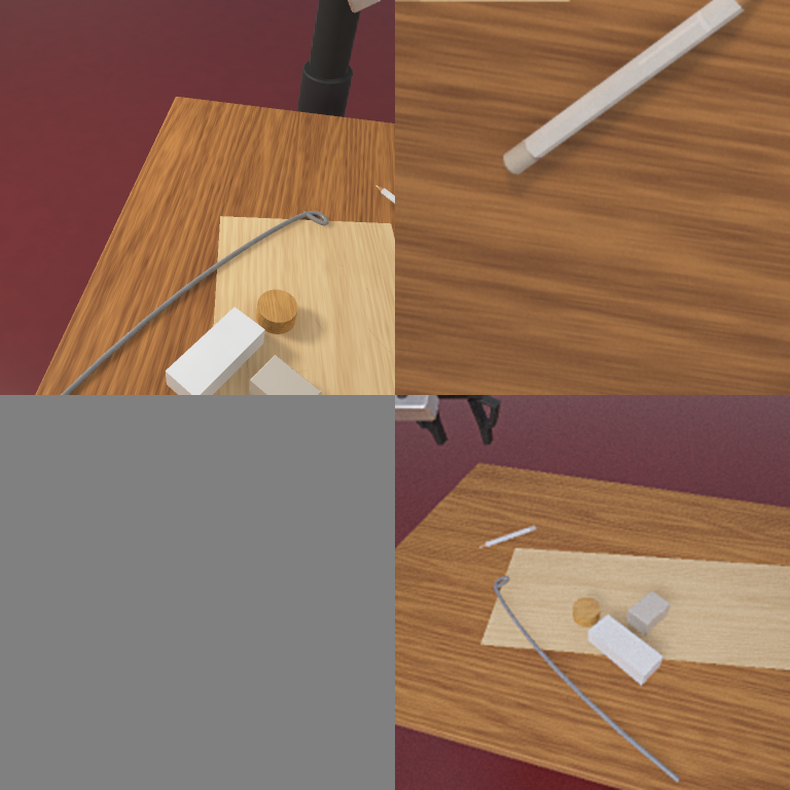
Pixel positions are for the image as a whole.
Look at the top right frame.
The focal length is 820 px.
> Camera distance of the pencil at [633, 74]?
roughly 29.9 cm
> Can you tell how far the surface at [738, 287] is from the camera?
roughly 34.8 cm
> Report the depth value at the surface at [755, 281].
roughly 34.5 cm
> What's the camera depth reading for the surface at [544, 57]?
roughly 31.1 cm
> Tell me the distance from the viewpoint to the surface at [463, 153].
roughly 33.7 cm
